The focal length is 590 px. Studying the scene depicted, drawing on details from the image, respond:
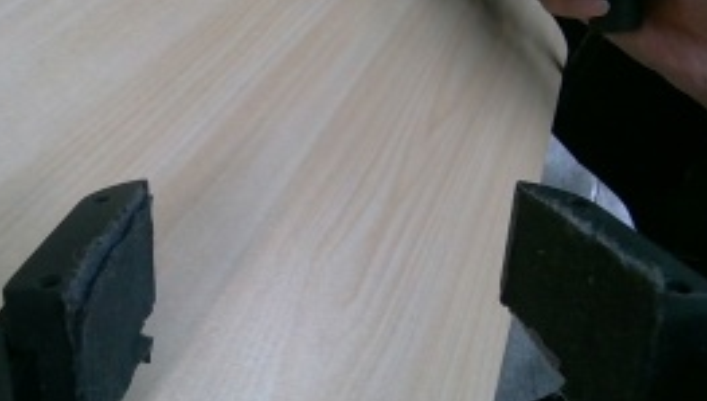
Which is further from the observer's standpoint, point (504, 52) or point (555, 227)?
point (504, 52)

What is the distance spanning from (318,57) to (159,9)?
0.07 metres

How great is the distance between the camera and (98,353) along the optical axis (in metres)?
0.07

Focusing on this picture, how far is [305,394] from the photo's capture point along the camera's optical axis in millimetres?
163

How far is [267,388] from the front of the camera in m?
0.15

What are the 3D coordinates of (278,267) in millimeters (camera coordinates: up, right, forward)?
(-20, -23, 174)

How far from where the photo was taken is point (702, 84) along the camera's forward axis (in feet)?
1.01

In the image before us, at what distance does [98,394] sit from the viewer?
73 mm

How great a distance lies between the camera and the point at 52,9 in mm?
157

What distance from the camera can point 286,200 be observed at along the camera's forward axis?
0.19 m

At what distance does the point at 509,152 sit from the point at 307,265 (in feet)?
0.48

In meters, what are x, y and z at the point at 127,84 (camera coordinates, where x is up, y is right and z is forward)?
(0.034, -0.066, 0.164)

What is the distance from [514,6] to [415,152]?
0.18 metres

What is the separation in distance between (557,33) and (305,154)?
26.3 cm

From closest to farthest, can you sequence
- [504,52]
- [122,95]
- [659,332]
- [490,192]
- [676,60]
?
[659,332]
[122,95]
[490,192]
[676,60]
[504,52]

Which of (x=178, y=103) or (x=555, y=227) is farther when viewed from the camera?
(x=178, y=103)

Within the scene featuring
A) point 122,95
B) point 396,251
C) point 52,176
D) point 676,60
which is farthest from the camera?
point 676,60

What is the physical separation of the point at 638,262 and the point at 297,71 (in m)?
0.16

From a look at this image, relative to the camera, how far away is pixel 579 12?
12.13 inches

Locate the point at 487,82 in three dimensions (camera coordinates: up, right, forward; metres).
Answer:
(0.061, 0.067, 0.307)

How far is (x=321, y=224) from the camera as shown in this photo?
19.3cm

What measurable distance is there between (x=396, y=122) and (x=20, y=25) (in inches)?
5.68
